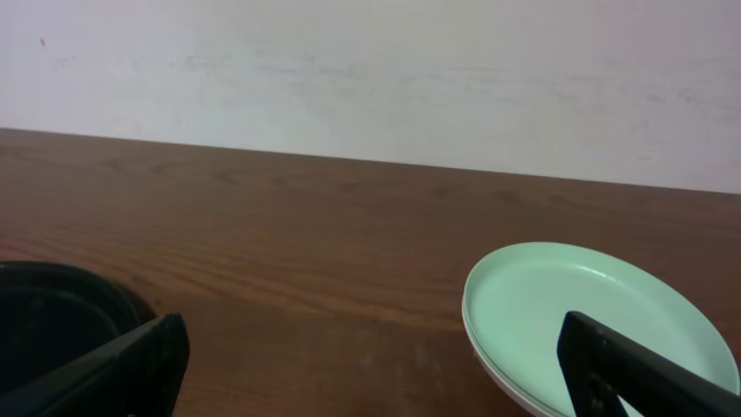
Horizontally, the plate at (536,279) is offset from the gripper to the right.
The camera sees the plate at (536,279) at a depth of 35.5cm.
